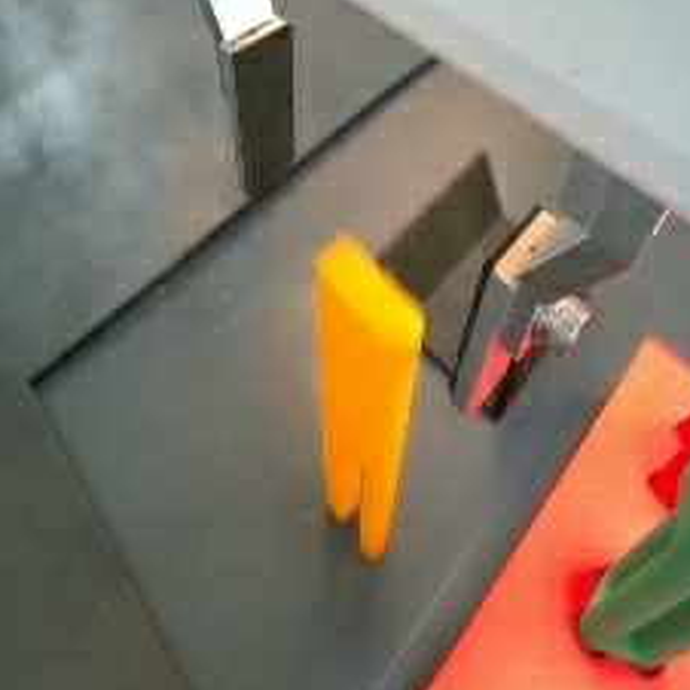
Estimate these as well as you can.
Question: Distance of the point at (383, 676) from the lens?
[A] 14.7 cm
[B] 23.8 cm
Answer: [B] 23.8 cm

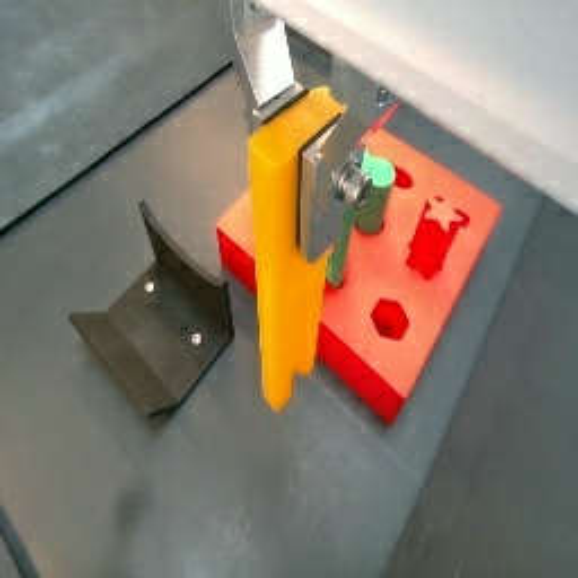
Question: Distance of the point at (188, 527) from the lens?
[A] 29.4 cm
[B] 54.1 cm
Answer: [A] 29.4 cm

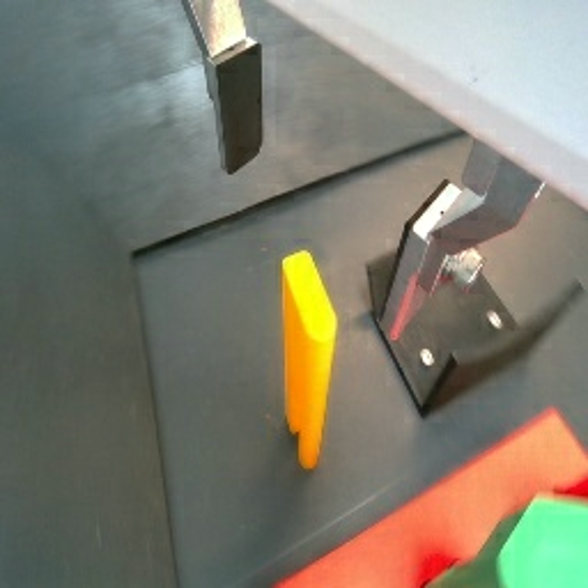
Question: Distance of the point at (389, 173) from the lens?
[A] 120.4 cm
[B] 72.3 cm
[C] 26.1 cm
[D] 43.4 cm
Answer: [D] 43.4 cm

